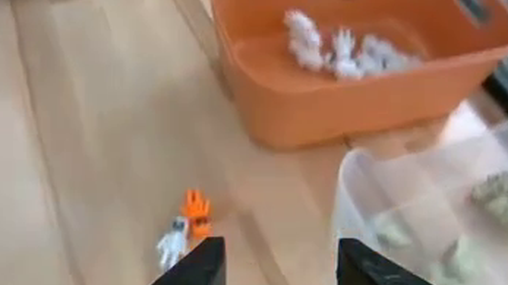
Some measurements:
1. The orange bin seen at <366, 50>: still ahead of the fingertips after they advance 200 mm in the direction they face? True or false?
True
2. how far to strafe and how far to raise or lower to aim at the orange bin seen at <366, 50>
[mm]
About 93 mm right and 21 mm up.
